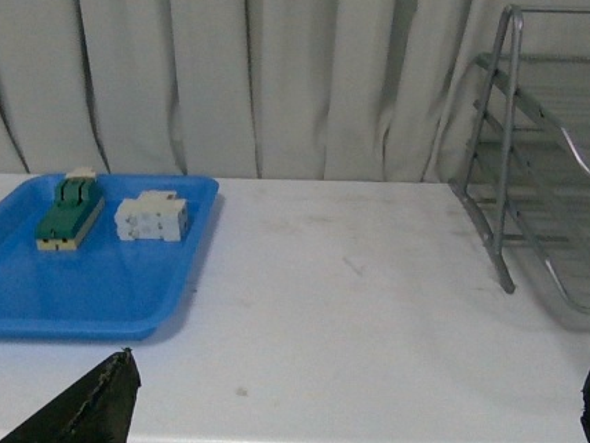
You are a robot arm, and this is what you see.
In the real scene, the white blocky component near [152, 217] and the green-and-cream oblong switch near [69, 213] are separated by 103 millimetres, point to point.
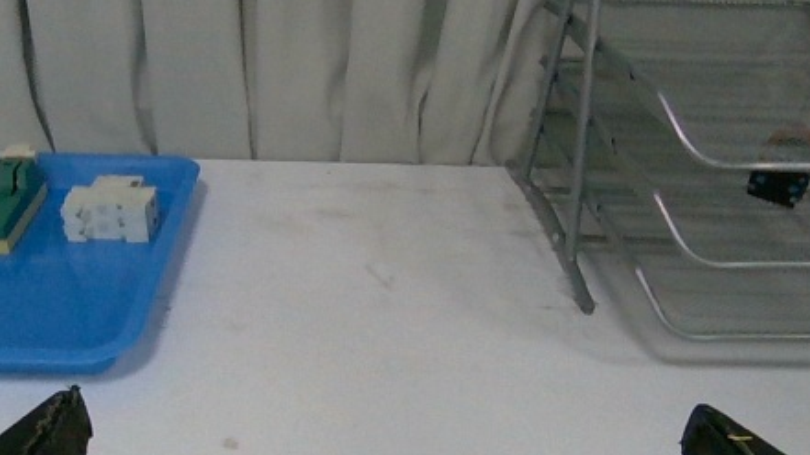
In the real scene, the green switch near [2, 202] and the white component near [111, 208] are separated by 104 millimetres, point to point.
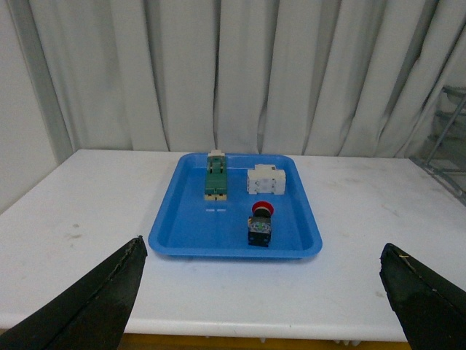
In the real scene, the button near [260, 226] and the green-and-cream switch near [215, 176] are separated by 172 millimetres, point to point.
